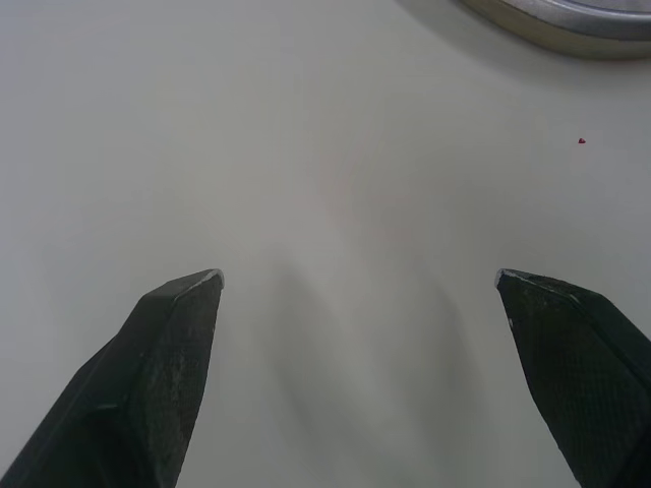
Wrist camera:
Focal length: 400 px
Operator: Tell me the distance from the camera to the point at (383,367).
Robot: Around 130 millimetres.
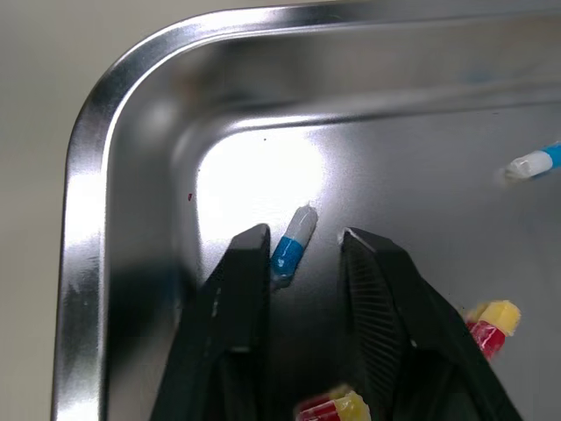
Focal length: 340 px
Operator: Tell me the distance from the camera to the point at (241,273).
Robot: Around 73 millimetres.
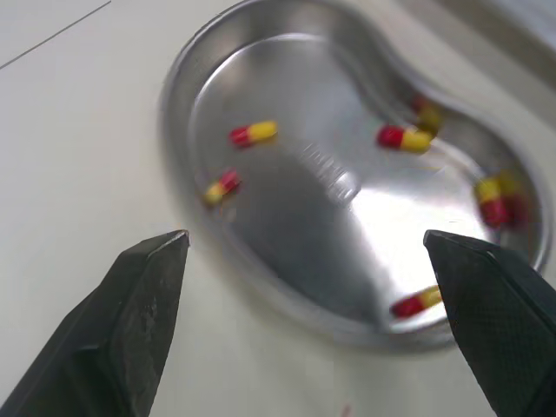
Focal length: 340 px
Operator: Tell me the distance from the camera to the point at (295,236).
Robot: Around 154 millimetres.
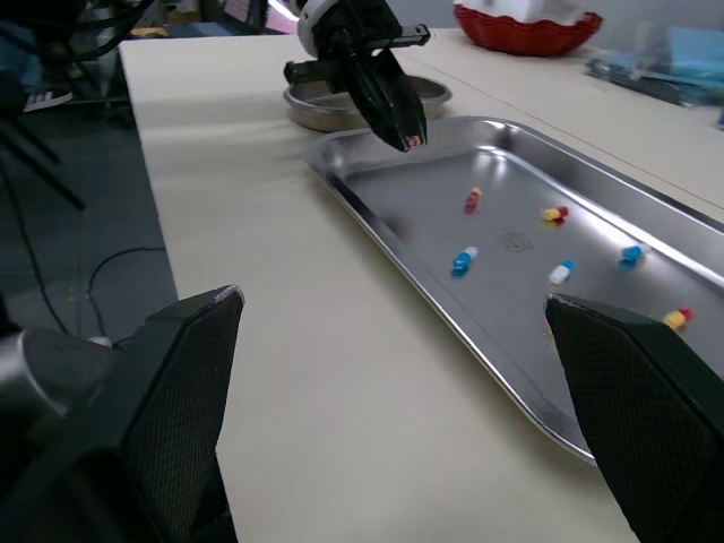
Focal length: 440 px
Operator: Tell me the distance from the camera to the point at (524,128).
Robot: Around 386 millimetres.
